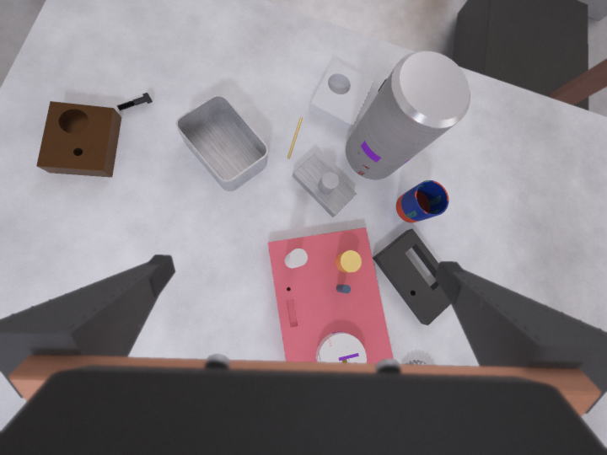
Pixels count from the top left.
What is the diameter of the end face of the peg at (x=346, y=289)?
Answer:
0.3 inches.
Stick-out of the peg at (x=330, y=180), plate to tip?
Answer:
0.8 inches.
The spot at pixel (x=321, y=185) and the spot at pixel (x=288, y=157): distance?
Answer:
2.2 inches.
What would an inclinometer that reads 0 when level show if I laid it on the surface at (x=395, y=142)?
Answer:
90 degrees.
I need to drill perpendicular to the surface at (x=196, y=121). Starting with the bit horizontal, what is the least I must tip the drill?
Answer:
1 degree.
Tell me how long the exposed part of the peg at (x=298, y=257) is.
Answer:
1.8 inches.
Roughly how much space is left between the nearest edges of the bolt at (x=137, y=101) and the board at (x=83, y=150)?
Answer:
0.2 inches.
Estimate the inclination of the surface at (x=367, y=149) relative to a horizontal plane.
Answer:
90 degrees.
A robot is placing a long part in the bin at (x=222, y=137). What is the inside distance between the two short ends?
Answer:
3.1 inches.
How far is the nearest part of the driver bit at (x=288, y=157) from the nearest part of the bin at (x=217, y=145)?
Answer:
0.9 inches.
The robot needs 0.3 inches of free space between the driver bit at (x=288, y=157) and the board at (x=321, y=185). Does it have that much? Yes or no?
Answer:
Yes.
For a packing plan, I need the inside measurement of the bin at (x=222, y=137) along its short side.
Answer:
2.2 inches.
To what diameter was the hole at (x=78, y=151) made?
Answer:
0.3 inches.
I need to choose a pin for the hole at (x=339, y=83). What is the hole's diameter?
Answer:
1.1 inches.
